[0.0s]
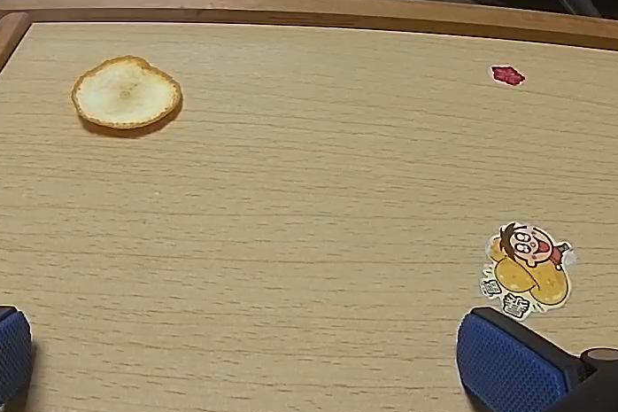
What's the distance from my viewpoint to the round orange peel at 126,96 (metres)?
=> 0.242
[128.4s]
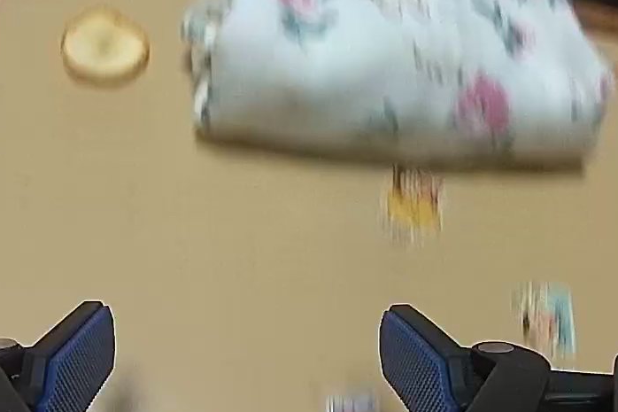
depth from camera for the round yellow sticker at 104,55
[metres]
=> 0.276
